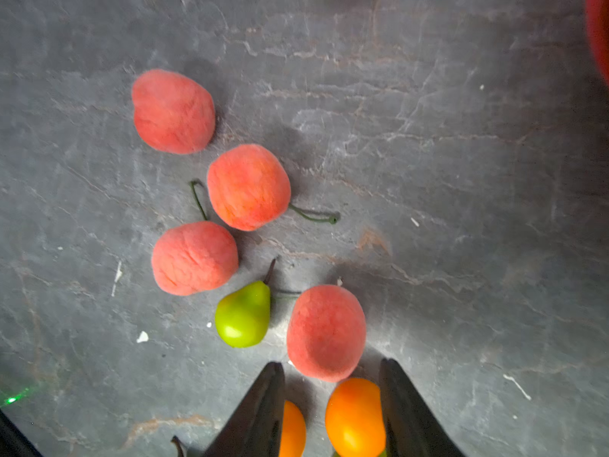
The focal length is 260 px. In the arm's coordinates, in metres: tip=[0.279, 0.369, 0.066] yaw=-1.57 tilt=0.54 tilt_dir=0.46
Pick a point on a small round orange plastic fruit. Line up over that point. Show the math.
Small round orange plastic fruit: pixel (354, 422)
Spot straight below the gripper: (337, 351)
Gap right in the image ≈ 0.005 m
Gap up in the image ≈ -0.036 m
Image right, in the arm's axes = (cos(yaw), sin(yaw)) = (cos(-1.57), sin(-1.57)) = (0.001, -1.000)
Image up, in the arm's axes = (-sin(yaw), cos(yaw)) = (1.000, 0.001)
Move = gap right * image right + gap up * image up = 0.005 * (0.001, -1.000) + (-0.036) * (1.000, 0.001) = (-0.036, -0.005) m
Goal = tip + move = (0.279, 0.369) + (-0.036, -0.005) = (0.243, 0.364) m
Distance to move = sqrt((-0.036)^2 + (-0.005)^2) = 0.036 m
Lined up to begin with (within 0.02 m)? 0.036 >= 0.02, so no
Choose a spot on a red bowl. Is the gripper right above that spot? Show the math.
Red bowl: pixel (606, 35)
Spot straight below the gripper: (337, 351)
Gap right in the image ≈ 0.088 m
Gap up in the image ≈ 0.105 m
Image right, in the arm's axes = (cos(yaw), sin(yaw)) = (cos(-1.57), sin(-1.57)) = (0.001, -1.000)
Image up, in the arm's axes = (-sin(yaw), cos(yaw)) = (1.000, 0.001)
Move = gap right * image right + gap up * image up = 0.088 * (0.001, -1.000) + 0.105 * (1.000, 0.001) = (0.105, -0.088) m
Goal = tip + move = (0.279, 0.369) + (0.105, -0.088) = (0.384, 0.281) m
Distance to move = sqrt(0.105^2 + (-0.088)^2) = 0.137 m
Lined up (within 0.02 m)? 0.137 >= 0.02, so no
